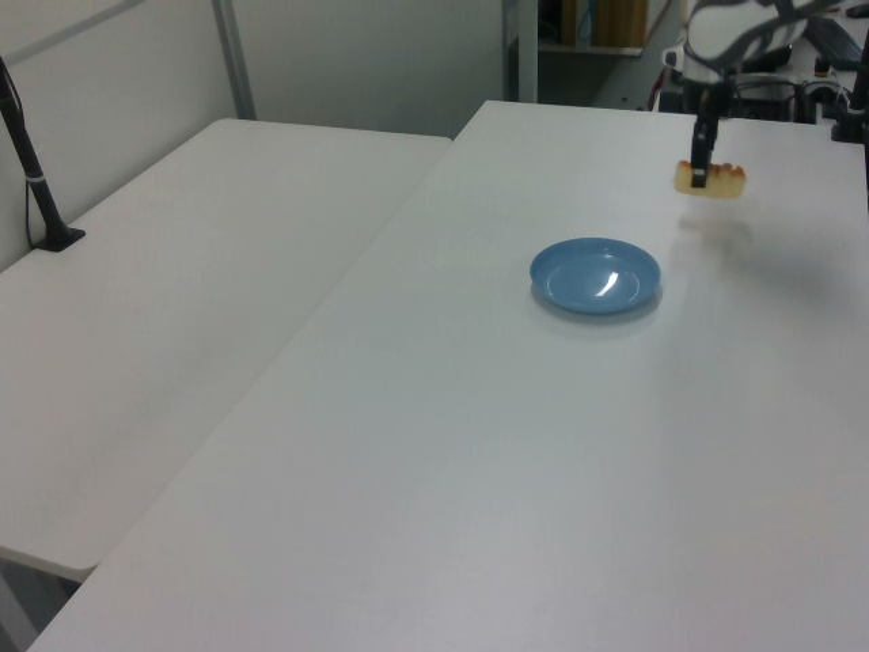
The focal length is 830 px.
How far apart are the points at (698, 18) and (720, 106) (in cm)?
20.0
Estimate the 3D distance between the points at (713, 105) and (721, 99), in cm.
1.4
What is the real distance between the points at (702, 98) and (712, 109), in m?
0.023
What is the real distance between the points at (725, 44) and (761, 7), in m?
0.064
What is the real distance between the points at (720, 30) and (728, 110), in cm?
21.9
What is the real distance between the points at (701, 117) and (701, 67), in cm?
8.0
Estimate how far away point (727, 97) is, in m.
1.269
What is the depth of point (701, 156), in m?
1.295
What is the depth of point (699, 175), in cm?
133.8
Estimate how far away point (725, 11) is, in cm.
107.8
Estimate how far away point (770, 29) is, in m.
1.046
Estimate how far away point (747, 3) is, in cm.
105.4
